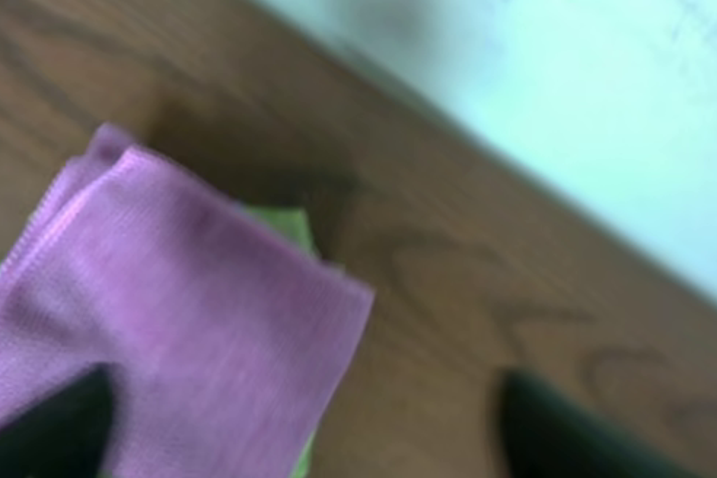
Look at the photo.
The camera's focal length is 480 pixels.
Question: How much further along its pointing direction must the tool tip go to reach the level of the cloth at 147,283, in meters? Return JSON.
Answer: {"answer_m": 0.084}

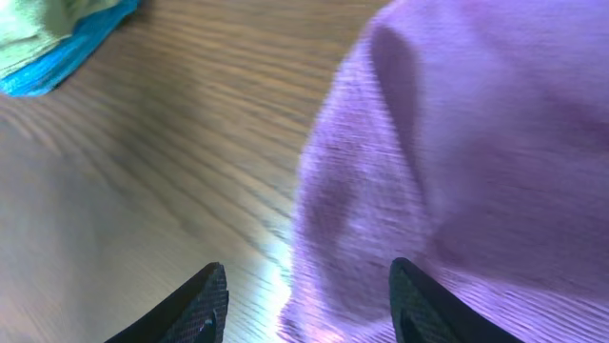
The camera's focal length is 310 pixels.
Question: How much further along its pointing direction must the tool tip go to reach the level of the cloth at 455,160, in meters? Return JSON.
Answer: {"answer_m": 0.048}

